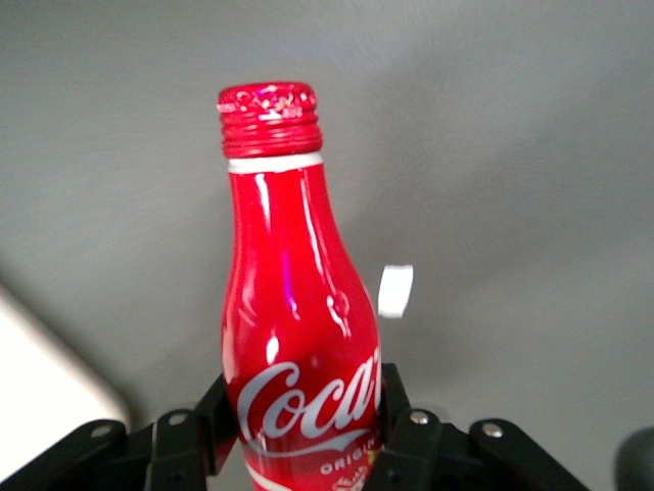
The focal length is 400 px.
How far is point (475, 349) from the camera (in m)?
0.25
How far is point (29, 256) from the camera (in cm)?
22.1
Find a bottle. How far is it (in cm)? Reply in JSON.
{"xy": [300, 338], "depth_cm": 10.6}
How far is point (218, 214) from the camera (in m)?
0.22
